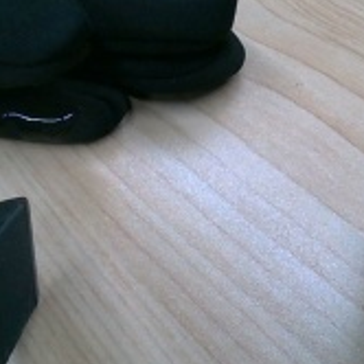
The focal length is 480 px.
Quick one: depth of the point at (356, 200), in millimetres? approx. 113 millimetres
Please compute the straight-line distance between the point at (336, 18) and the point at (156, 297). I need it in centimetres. approx. 9.9 centimetres
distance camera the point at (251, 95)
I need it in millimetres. approx. 128 millimetres
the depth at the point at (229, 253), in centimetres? approx. 10.6 centimetres
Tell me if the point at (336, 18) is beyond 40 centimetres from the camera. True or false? false
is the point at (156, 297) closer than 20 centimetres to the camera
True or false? true
